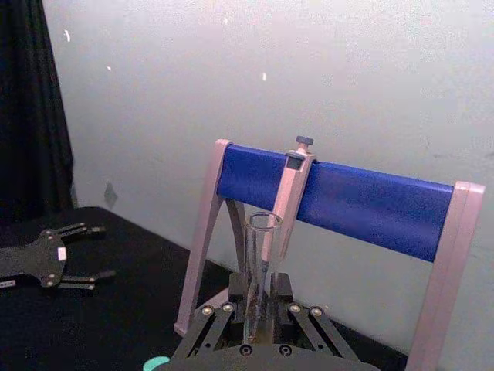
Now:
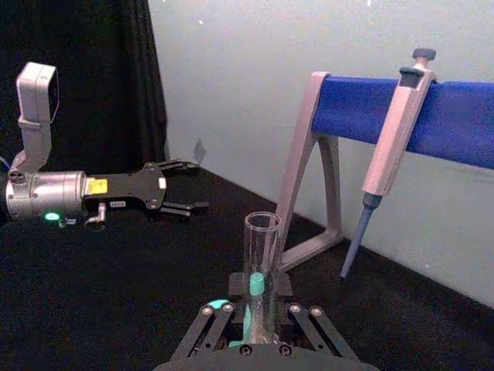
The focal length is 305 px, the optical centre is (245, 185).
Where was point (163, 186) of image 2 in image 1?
[62, 257]
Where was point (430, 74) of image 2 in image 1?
[310, 158]
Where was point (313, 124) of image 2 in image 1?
[219, 187]
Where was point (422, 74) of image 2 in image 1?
[303, 159]
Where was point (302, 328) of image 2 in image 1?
on the gripper
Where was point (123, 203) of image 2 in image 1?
[13, 282]
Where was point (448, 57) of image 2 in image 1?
[328, 131]
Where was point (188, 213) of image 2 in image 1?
[92, 286]
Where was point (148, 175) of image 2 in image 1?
[44, 245]
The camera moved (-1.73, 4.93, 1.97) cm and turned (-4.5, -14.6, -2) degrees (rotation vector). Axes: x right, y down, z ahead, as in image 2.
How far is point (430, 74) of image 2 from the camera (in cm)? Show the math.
Same point in image 1: (310, 158)
Lens distortion: small
Without the rotation = (310, 158) rotated by (4.5, 14.6, 2) degrees = (401, 134)
Shift in y = 134 - 74 = 60 px
Pixels from centre = 134 - 185 = -51 px
Depth = (focal length * move down - pixels from centre * move ahead) / shift = (305 * 4.93 - (-51) * 1.97) / 60 = (1503.65 - (-100.47)) / 60 = 1604.12 / 60 = 26.7 cm
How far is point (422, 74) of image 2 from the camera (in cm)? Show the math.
Same point in image 1: (303, 159)
Lens distortion: small
Without the rotation = (303, 159) rotated by (4.5, 14.6, 2) degrees = (392, 135)
Shift in y = 135 - 74 = 61 px
Pixels from centre = 135 - 185 = -50 px
Depth = (focal length * move down - pixels from centre * move ahead) / shift = (305 * 4.93 - (-50) * 1.97) / 61 = (1503.65 - (-98.5)) / 61 = 1602.15 / 61 = 26.3 cm
